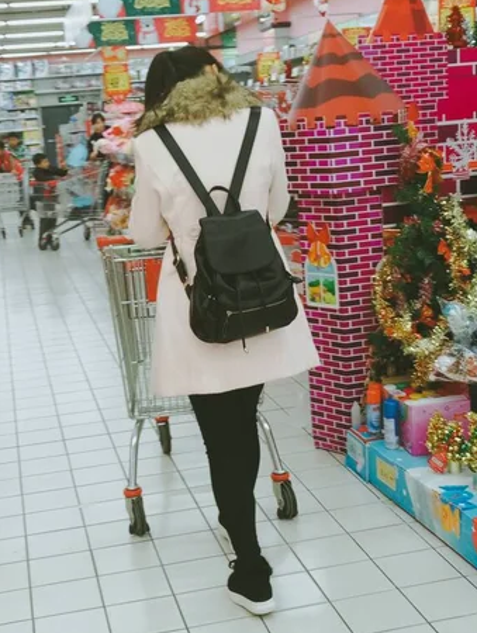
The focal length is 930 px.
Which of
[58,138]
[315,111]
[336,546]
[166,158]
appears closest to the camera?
[166,158]

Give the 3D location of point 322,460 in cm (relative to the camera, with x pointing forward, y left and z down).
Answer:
(416, -38, 65)

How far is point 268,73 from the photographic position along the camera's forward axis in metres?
16.0

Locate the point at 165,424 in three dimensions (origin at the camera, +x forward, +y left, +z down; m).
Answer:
(4.32, 0.34, 0.50)

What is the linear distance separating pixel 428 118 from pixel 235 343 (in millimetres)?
2022

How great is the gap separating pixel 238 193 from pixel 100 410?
2.76 m

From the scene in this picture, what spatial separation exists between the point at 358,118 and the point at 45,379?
2.96 meters

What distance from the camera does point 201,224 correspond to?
2597 mm

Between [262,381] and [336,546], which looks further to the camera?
[336,546]

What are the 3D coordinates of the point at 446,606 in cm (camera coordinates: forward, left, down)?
(288, -64, 90)

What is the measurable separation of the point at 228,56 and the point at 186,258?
20752mm

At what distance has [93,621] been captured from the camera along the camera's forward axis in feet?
9.66

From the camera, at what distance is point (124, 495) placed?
144 inches

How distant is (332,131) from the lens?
12.7 ft

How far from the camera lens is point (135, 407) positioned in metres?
3.66

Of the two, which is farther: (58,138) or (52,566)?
(58,138)

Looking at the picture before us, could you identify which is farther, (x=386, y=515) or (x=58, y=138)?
(x=58, y=138)

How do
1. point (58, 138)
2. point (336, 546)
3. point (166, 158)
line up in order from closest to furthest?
point (166, 158), point (336, 546), point (58, 138)

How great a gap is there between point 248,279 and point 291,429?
82.6 inches

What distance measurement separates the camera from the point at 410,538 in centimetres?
335

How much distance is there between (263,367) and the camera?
2.78 metres

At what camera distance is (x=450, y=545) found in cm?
324

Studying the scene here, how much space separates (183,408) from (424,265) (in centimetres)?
113
